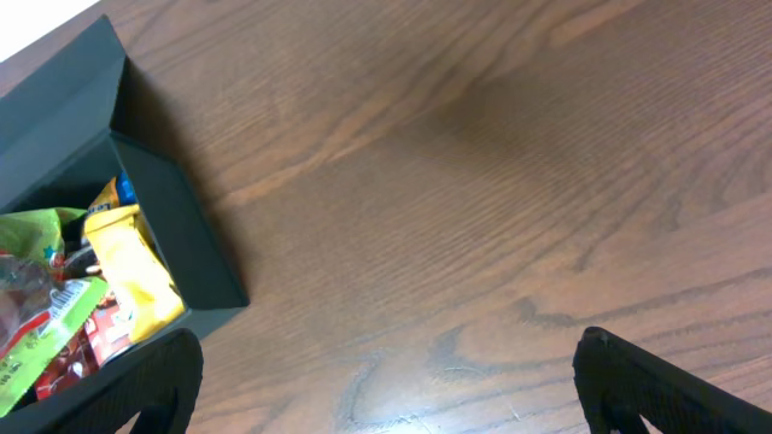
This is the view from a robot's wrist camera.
The yellow snack pack near column 135, row 271 — how wide is it in reality? Tell me briefly. Close to 4.4 cm.
